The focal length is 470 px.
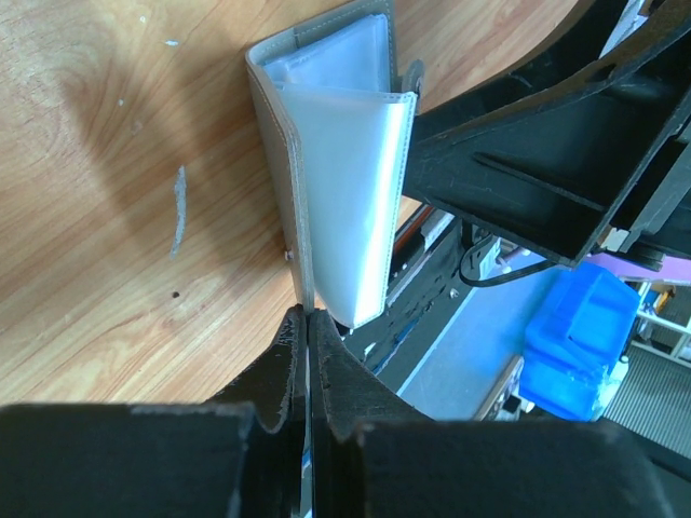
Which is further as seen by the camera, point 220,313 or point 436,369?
point 436,369

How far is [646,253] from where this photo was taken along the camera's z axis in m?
0.201

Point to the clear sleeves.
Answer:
(349,162)

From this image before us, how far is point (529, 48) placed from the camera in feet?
1.174

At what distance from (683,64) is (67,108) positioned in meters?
0.183

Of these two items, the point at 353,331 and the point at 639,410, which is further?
the point at 639,410

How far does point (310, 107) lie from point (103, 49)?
63 millimetres

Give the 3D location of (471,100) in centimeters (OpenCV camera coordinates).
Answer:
(5.6, -7.1, 21.4)

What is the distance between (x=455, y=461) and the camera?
32 millimetres

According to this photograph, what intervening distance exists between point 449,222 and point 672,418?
183.63 inches

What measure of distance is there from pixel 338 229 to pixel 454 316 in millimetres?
292

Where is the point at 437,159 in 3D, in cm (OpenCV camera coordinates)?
(3.4, -3.8, 17.9)

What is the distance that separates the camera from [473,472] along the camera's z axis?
3.2cm

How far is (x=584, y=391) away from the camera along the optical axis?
0.708 m

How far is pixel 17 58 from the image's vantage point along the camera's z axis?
0.111m

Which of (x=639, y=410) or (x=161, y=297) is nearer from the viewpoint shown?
(x=161, y=297)

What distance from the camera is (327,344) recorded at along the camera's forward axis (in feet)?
0.357

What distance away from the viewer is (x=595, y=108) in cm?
16.3
